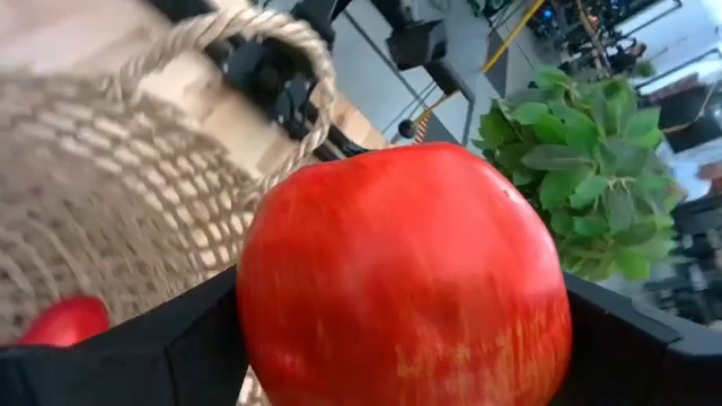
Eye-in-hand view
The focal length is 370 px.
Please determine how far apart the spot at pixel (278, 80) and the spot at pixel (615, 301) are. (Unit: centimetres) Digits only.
55.2
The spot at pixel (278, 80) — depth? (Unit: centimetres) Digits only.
55.4
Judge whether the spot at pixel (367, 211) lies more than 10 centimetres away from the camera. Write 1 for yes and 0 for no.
0
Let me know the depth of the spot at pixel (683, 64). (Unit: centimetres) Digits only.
414.6
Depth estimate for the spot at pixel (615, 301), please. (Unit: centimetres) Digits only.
7.4
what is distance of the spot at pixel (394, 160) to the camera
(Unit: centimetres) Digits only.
8.1
